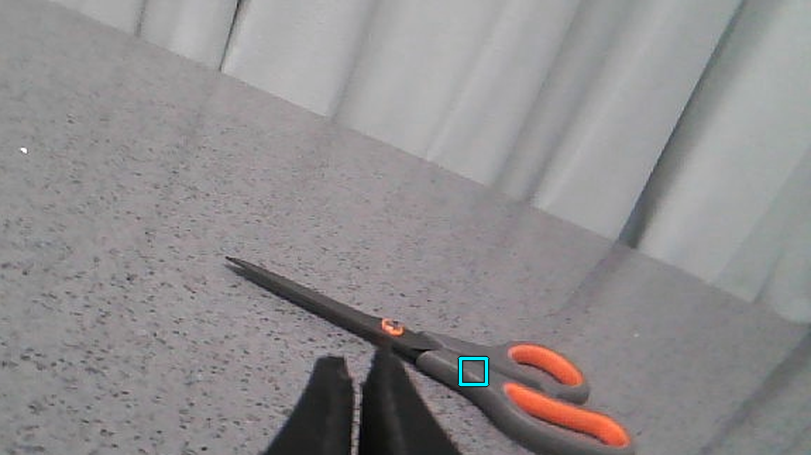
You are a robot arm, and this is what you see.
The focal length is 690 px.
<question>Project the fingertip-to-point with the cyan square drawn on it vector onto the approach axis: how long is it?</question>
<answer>0.164 m</answer>
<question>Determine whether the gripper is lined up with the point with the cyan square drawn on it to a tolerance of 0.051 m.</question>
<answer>no</answer>
